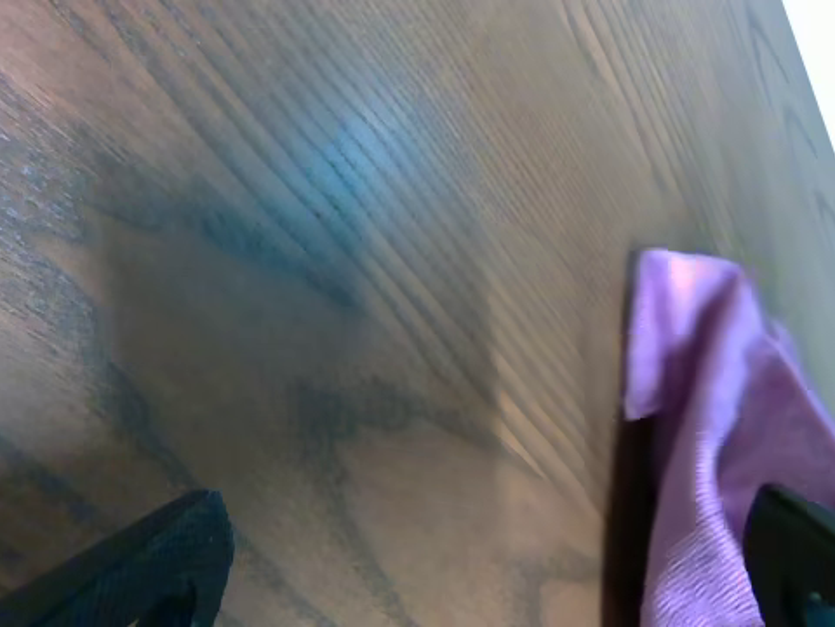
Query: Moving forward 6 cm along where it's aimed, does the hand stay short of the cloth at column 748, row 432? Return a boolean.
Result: true
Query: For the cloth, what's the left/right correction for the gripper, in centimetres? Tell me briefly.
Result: For the cloth: 13 cm right.
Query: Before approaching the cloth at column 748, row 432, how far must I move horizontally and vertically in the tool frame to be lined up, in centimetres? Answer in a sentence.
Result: You'd move 13 cm right and 10 cm down.
